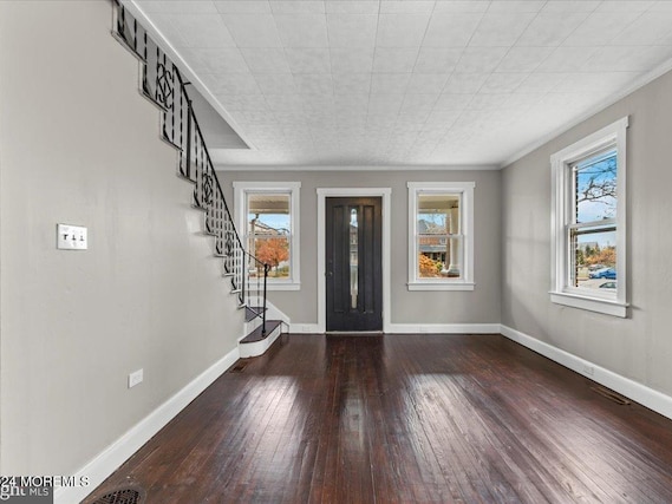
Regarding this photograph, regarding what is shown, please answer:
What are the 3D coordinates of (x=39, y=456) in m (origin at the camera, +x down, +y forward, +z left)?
(0.92, 1.64, 1.33)

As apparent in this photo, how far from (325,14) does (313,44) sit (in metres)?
0.30

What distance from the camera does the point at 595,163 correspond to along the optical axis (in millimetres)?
3627

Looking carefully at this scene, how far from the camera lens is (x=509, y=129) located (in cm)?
397

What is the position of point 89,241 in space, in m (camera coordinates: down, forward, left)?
(-0.06, 1.95, 1.32)

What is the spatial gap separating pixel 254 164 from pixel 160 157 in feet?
9.85

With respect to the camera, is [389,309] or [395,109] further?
[389,309]

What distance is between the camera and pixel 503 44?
238 cm

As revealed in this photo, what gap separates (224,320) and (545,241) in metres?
3.99

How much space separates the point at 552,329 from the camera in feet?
13.8

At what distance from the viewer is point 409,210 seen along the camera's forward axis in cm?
567

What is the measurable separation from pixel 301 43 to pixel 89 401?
2.53 metres

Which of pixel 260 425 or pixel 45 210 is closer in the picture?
pixel 45 210

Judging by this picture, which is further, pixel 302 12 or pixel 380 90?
pixel 380 90

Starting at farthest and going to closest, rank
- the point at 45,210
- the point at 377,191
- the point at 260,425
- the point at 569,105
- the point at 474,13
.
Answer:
the point at 377,191 → the point at 569,105 → the point at 260,425 → the point at 474,13 → the point at 45,210

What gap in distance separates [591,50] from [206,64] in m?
2.81

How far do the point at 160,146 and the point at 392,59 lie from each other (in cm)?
184

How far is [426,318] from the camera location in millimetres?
5672

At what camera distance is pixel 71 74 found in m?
1.83

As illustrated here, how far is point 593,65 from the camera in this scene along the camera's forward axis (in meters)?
2.64

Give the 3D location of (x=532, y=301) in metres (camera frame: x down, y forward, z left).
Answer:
(0.67, 4.68, -2.66)

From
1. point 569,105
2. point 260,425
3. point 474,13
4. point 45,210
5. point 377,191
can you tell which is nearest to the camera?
point 45,210

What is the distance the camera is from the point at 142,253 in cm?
244
